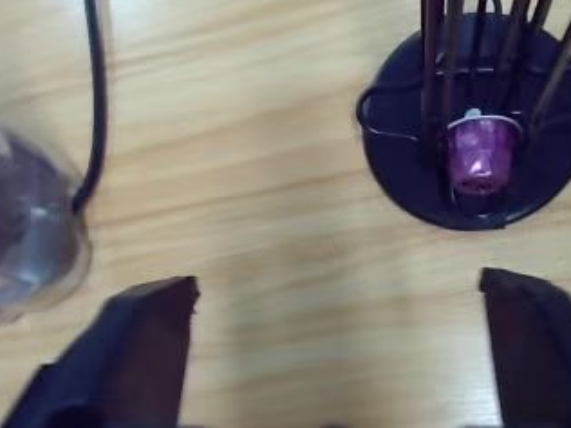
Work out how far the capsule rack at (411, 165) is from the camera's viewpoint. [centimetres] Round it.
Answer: 27 cm.
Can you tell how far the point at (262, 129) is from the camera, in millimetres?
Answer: 308 mm.
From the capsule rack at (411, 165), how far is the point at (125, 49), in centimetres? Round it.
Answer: 18 cm.
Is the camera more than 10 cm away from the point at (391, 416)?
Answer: Yes.
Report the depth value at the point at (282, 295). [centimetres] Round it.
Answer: 28 cm.
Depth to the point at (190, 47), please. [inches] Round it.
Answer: 13 in.
